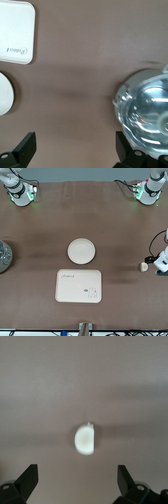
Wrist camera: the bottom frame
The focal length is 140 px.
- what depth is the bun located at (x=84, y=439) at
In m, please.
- 0.301 metres
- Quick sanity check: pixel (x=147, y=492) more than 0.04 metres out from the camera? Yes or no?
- yes
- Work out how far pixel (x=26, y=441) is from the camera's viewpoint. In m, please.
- 0.335 metres
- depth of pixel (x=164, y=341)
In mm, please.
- 274 millimetres
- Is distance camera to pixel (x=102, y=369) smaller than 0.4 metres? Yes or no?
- yes
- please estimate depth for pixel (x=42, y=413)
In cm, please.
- 31.8 centimetres
